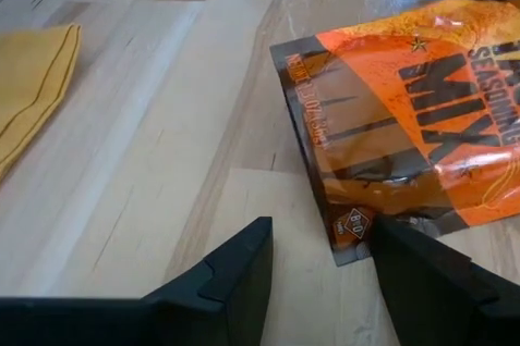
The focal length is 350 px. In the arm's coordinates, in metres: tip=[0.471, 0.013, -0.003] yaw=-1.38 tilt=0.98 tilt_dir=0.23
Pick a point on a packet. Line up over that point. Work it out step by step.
Packet: at (456, 98)
Spot straight below the gripper: (313, 233)
Error right in the picture ≈ 0.040 m
Error up in the picture ≈ 0.024 m
Picture right, in the arm's axes = (cos(yaw), sin(yaw)) = (cos(-1.38), sin(-1.38)) = (0.190, -0.982)
Picture up, in the arm's axes = (-sin(yaw), cos(yaw)) = (0.982, 0.190)
Move = error right × picture right + error up × picture up = 0.040 × (0.190, -0.982) + 0.024 × (0.982, 0.190) = (0.031, -0.035) m
Goal = tip + move = (0.471, 0.013) + (0.031, -0.035) = (0.502, -0.022) m
Distance to move = √(0.031² + (-0.035)²) = 0.047 m
Lined up already (within 0.02 m)? 0.047 ≥ 0.02, so no
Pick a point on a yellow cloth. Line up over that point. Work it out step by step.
Yellow cloth: at (0, 74)
Spot straight below the gripper: (313, 233)
Error right in the picture ≈ -0.124 m
Error up in the picture ≈ 0.069 m
Picture right, in the arm's axes = (cos(yaw), sin(yaw)) = (cos(-1.38), sin(-1.38)) = (0.190, -0.982)
Picture up, in the arm's axes = (-sin(yaw), cos(yaw)) = (0.982, 0.190)
Move = error right × picture right + error up × picture up = -0.124 × (0.190, -0.982) + 0.069 × (0.982, 0.190) = (0.044, 0.135) m
Goal = tip + move = (0.471, 0.013) + (0.044, 0.135) = (0.515, 0.148) m
Distance to move = √(0.044² + 0.135²) = 0.142 m
Lined up already (within 0.02 m)? 0.142 ≥ 0.02, so no
